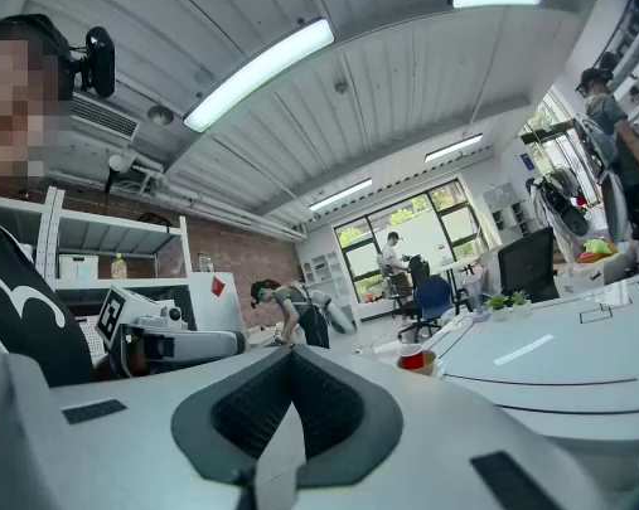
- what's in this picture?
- A fisheye view past a gripper's dark jaws into a bright room with white desks, shelving, a brick wall and several people at work.
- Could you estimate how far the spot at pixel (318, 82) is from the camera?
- 1.50m.
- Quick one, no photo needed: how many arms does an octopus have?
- Eight arms
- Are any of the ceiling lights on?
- Yes, the long ceiling lights are on.
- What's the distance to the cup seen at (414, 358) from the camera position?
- 0.47m.
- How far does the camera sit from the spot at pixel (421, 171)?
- 4.17m.
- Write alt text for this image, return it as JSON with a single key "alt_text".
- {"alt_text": "Wide-angle view from a gripper camera of a bright workshop with people, shelves, desks and large windows"}
